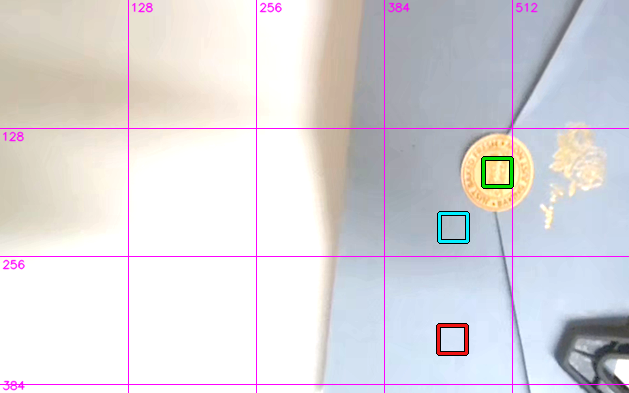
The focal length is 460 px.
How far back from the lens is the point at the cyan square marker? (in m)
0.160
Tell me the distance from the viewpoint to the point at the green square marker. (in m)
0.154
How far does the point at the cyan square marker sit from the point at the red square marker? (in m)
0.042
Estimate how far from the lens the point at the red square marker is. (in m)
0.167
